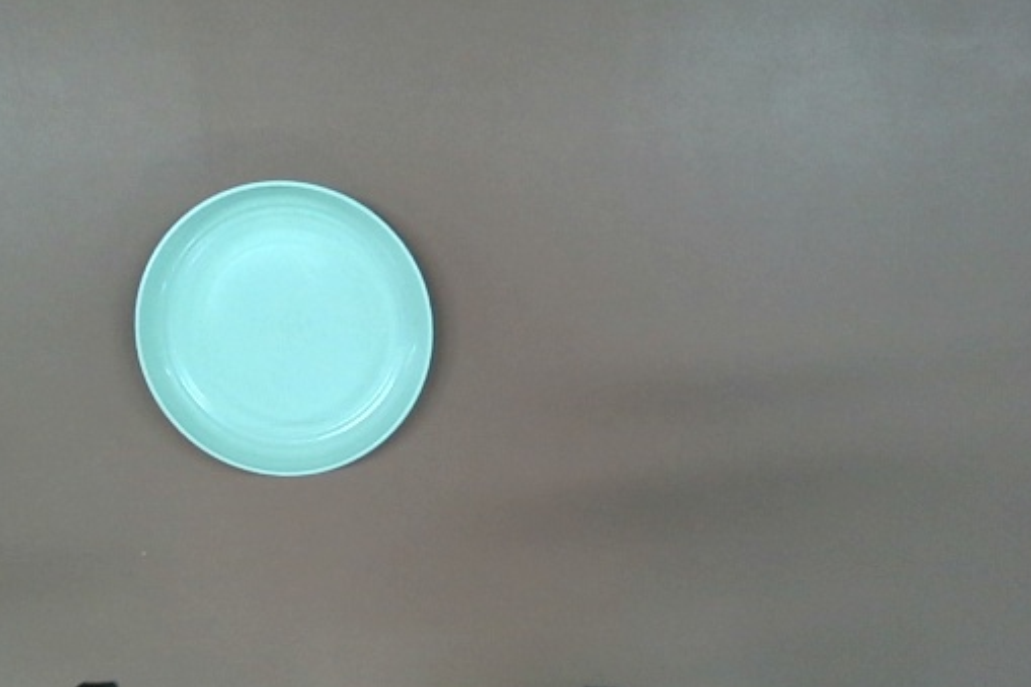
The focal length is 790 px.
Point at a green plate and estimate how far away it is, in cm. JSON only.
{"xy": [286, 327], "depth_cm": 54.4}
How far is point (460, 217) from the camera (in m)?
0.54
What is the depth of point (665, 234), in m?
0.55
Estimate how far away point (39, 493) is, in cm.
57.1
